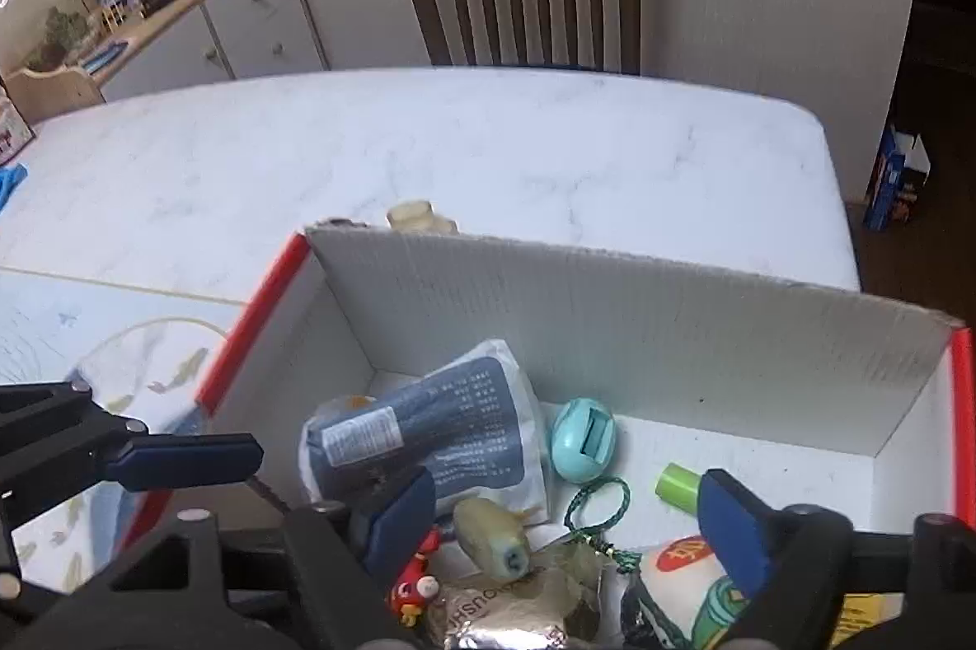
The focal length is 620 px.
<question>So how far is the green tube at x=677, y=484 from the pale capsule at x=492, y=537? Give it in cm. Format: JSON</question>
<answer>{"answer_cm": 8.9}</answer>
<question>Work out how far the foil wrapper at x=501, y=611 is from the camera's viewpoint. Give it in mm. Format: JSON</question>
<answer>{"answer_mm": 209}</answer>
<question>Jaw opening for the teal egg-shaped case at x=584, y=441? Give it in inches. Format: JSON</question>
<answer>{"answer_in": 1.2}</answer>
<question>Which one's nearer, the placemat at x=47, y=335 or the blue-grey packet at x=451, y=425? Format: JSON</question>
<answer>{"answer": "blue-grey packet"}</answer>
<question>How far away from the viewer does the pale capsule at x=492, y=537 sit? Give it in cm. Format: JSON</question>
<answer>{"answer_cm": 22.6}</answer>
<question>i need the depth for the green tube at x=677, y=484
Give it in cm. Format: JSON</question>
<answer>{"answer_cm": 26.9}</answer>
